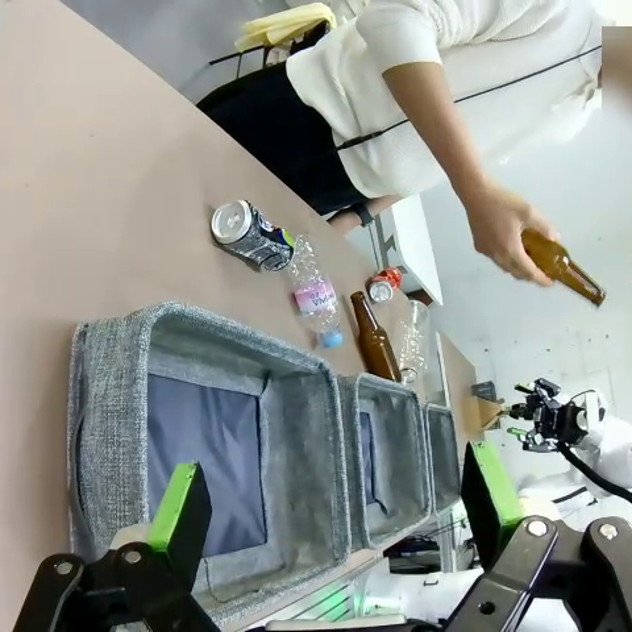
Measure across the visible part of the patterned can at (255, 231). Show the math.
Physical size ≈ 5.1 cm
Opposite edges: (238, 254), (265, 219)
Size in the image = √((265 − 238)² + (254 − 219)²) = 44 px
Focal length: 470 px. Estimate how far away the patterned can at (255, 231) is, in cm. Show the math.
Depth = focal length × physical size / size in the image = 470 × 5.1 / 44 = 54.5 cm
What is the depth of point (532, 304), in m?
3.28
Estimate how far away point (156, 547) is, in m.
0.10
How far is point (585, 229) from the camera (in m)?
3.06
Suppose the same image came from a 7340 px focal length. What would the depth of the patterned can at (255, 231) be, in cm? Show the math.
Depth = focal length × physical size / size in the image = 7340 × 5.1 / 44 = 850.8 cm
